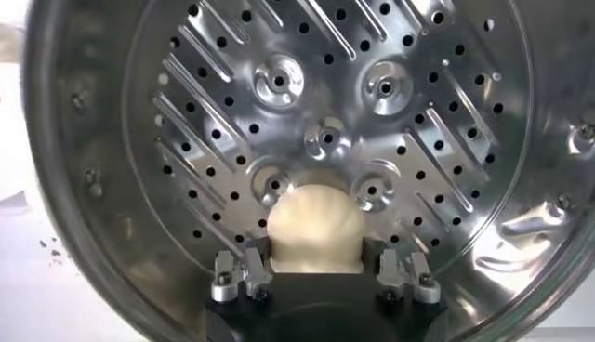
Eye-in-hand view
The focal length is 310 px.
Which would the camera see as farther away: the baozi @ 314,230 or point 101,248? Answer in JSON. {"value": "baozi @ 314,230"}
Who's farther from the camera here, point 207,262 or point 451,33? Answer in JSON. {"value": "point 207,262"}
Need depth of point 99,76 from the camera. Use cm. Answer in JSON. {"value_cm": 17.4}
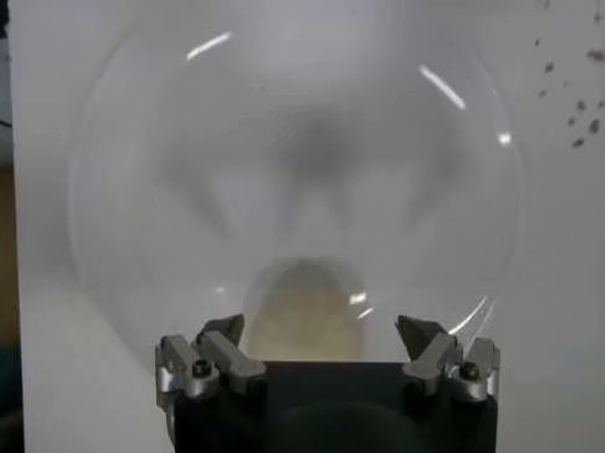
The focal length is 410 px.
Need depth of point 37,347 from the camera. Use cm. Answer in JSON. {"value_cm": 29.4}
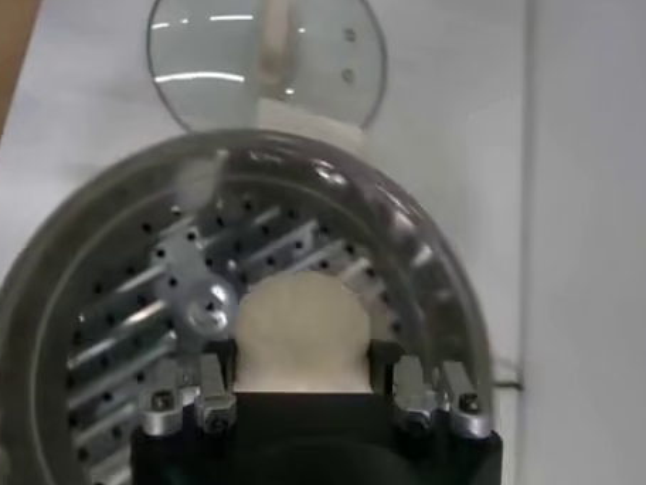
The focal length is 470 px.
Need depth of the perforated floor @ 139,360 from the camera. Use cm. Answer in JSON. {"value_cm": 31.3}
